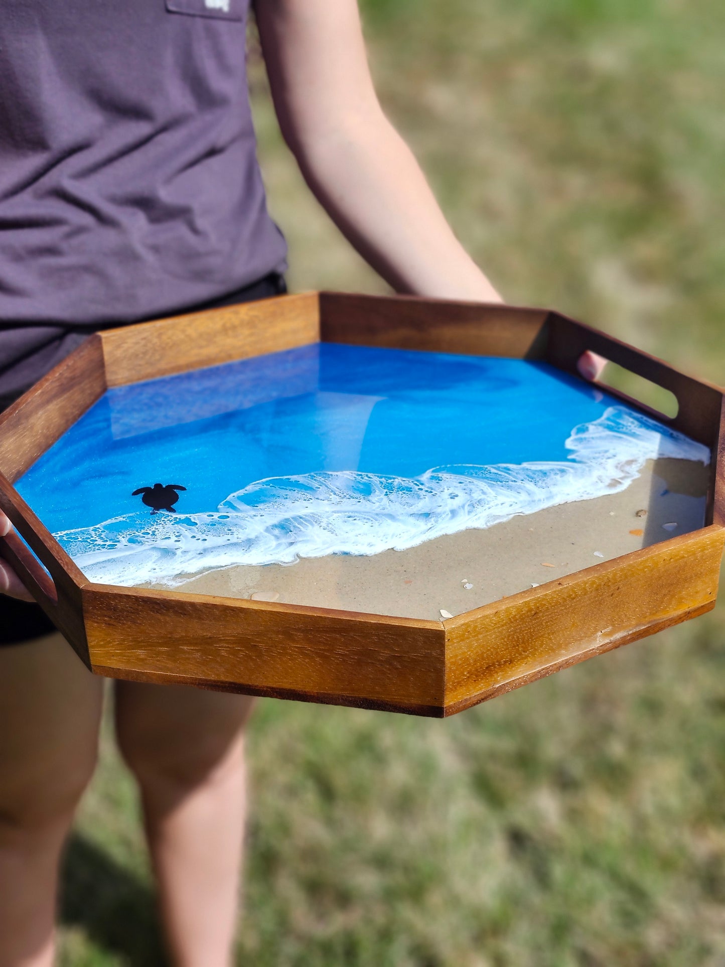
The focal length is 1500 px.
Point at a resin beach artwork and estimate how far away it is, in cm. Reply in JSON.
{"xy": [365, 478], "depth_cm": 88.6}
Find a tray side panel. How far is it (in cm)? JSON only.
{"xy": [266, 649], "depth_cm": 75.2}
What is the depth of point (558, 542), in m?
0.83
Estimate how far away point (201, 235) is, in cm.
101.6
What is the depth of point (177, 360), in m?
1.02
